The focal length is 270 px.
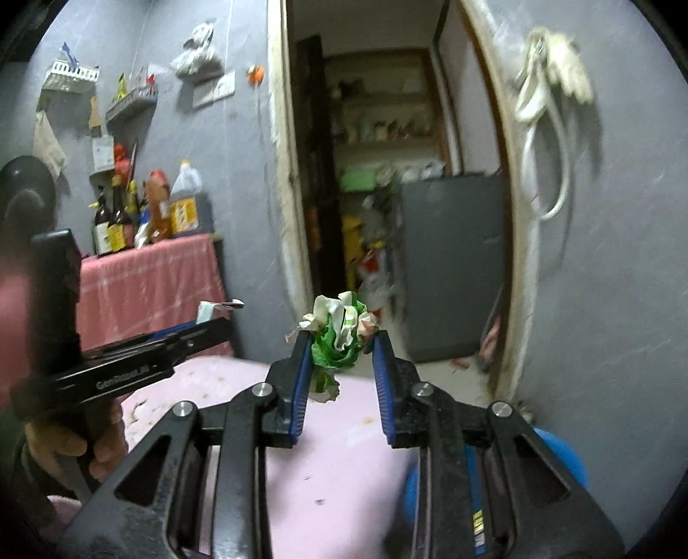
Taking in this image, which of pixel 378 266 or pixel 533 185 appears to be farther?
pixel 378 266

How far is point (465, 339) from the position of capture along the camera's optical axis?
110.6cm

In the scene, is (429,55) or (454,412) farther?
(429,55)

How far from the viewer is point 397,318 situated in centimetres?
156.8

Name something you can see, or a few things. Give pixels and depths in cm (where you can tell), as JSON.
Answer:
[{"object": "open doorway", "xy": [387, 172], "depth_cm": 174.9}, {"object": "crumpled green-and-white wrapper", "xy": [340, 333], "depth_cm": 11.1}, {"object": "blue container", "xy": [559, 452]}]

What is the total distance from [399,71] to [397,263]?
62.20 inches

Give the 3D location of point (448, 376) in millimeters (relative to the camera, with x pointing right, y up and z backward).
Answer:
(488, -460, -1049)

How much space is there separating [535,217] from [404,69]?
5.769ft

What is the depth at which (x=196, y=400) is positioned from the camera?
13.31 inches

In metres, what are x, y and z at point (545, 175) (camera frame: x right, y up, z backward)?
(0.593, 0.284, -0.549)

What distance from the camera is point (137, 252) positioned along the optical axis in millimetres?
433

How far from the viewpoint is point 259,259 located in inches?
30.25

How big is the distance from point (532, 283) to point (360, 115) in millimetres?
1714

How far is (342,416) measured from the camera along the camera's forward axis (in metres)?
0.298

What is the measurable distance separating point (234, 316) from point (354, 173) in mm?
1319

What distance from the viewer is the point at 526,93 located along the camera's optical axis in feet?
1.378

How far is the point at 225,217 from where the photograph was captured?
0.748m

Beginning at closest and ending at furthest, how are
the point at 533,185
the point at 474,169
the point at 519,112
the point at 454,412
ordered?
the point at 454,412 < the point at 519,112 < the point at 533,185 < the point at 474,169
